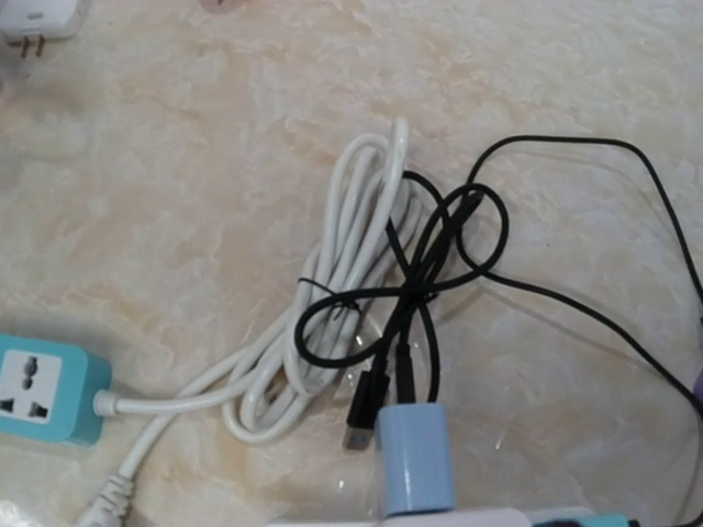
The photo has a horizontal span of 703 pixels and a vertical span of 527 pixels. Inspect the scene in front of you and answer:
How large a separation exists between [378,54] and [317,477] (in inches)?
10.71

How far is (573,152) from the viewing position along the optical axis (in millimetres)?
343

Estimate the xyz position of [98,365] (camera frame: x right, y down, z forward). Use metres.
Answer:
(-0.126, 0.052, 0.269)

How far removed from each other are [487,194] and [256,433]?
17.6cm

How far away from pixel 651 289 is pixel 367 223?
6.87 inches

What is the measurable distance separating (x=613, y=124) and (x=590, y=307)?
0.136 m

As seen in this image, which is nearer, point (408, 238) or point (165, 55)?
point (408, 238)

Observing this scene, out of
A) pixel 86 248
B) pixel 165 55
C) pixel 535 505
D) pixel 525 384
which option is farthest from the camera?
pixel 165 55

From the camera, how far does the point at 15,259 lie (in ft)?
1.018

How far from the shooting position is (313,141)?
13.48 inches

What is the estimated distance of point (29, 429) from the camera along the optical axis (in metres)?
0.244

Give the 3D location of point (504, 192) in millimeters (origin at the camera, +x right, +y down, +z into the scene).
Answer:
(96, -43, 330)

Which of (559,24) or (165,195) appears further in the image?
(559,24)

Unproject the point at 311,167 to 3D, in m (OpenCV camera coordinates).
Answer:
(-0.021, -0.058, 0.336)

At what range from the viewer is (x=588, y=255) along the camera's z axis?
12.43 inches

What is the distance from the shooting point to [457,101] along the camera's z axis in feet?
1.168

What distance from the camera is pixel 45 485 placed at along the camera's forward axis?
0.859ft

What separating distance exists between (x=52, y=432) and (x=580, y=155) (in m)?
0.343

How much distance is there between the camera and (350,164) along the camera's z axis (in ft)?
1.046

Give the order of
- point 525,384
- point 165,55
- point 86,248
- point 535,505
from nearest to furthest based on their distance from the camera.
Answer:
point 535,505 < point 525,384 < point 86,248 < point 165,55

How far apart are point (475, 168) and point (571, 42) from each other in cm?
14.5

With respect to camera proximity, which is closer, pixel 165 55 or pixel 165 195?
pixel 165 195

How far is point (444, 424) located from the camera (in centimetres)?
21.6
